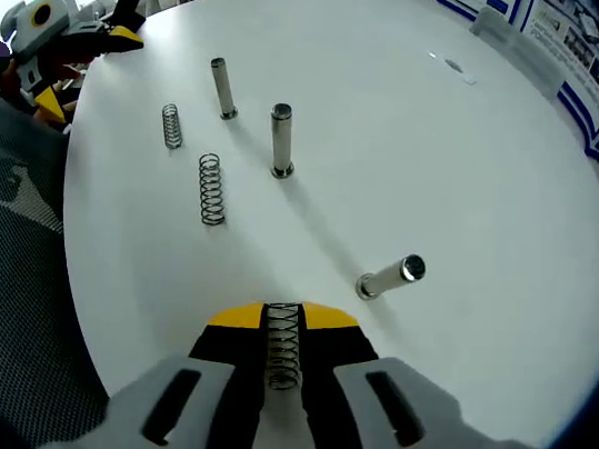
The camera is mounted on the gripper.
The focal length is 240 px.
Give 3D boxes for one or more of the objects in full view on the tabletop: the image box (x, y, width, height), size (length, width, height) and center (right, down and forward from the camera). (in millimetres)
- silver metal pin: [356, 255, 70, 45], [14, 13, 59], [43, 30, 114] mm
- silver metal pin: [271, 103, 23, 76], [13, 12, 59], [-11, -49, 143] mm

